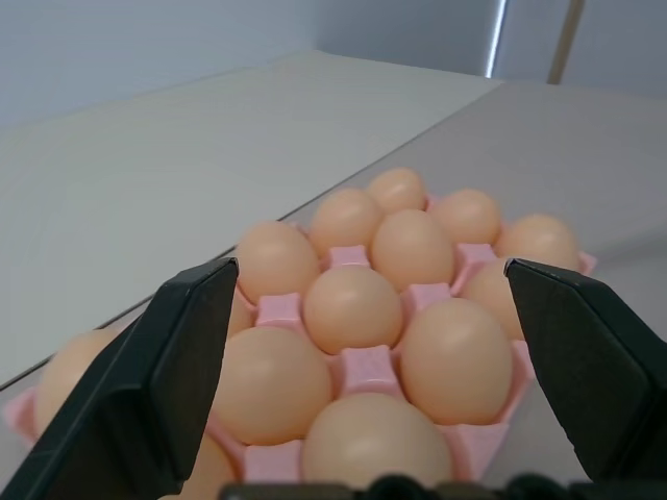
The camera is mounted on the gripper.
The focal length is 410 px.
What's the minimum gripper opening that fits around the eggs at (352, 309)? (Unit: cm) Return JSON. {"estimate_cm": 3.9}
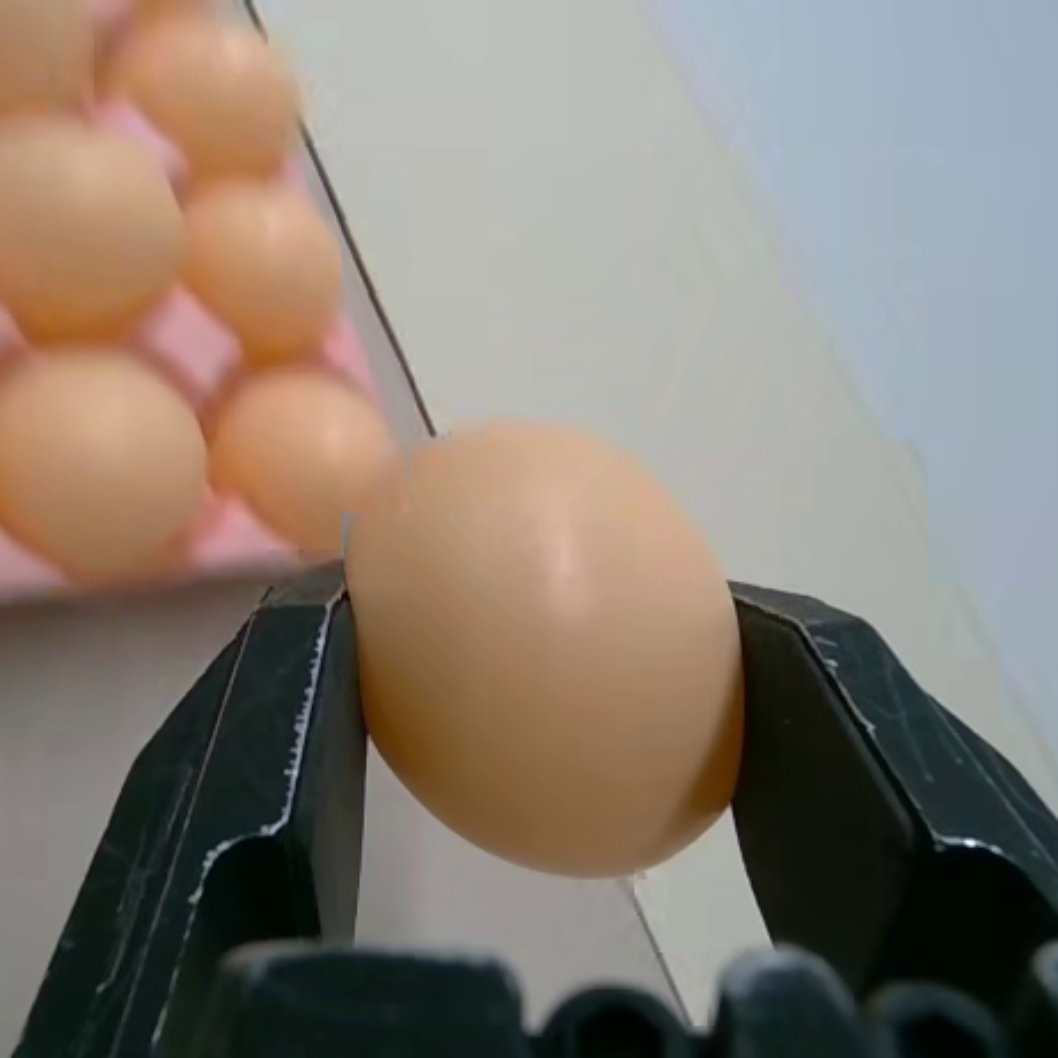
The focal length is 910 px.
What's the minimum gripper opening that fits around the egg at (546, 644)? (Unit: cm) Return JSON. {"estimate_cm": 3.6}
